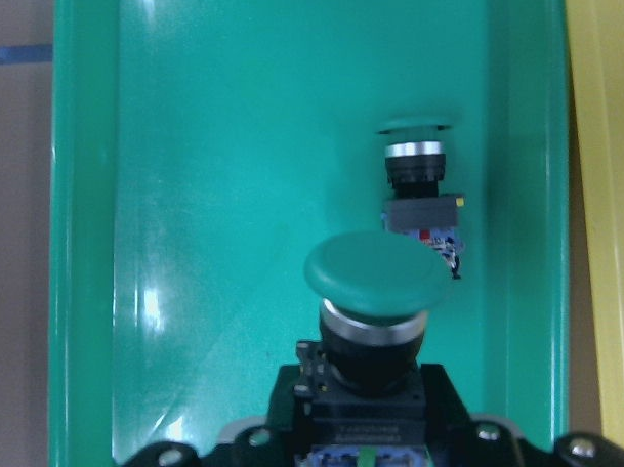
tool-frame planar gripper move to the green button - Right: 0.0 inches / up: 1.9 inches.
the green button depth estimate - 4.8 inches.
